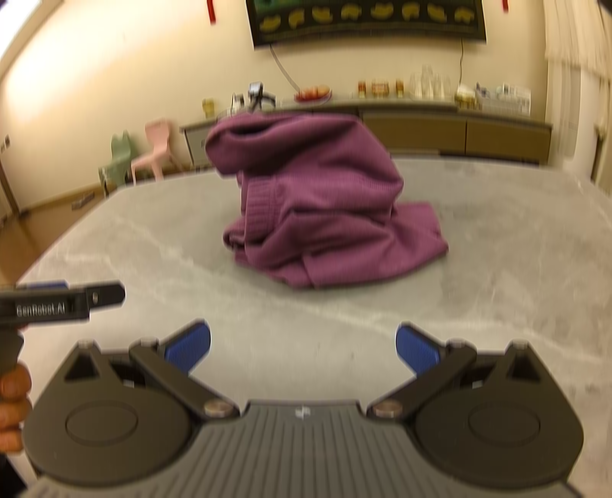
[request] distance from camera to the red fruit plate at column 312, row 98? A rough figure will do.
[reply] 155cm
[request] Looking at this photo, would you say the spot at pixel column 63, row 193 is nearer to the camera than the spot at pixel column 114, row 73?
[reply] no
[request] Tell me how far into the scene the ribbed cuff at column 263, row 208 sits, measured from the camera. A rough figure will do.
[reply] 26cm
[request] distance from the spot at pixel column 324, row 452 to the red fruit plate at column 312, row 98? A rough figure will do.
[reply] 181cm
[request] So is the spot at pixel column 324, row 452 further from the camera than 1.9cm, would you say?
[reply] yes
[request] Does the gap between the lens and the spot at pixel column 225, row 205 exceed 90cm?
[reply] no
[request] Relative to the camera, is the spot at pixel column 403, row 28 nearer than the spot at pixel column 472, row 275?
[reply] no
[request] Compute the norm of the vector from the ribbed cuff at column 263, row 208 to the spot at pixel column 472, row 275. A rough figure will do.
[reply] 20cm
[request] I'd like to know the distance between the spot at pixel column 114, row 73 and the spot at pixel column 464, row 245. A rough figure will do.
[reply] 282cm
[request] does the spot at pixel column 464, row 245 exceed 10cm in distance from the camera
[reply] yes
